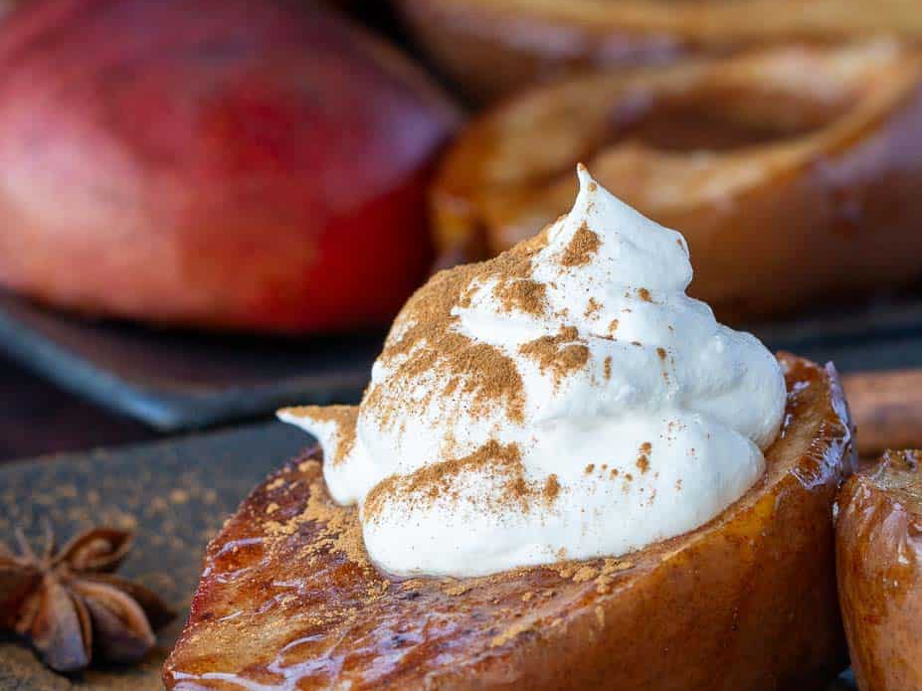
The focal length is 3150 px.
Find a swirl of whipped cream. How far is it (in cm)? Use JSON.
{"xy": [553, 406], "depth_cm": 34.8}
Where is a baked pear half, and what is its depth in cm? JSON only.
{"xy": [513, 643], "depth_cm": 33.8}
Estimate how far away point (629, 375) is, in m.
0.350
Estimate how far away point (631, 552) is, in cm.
34.7
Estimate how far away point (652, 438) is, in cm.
34.8
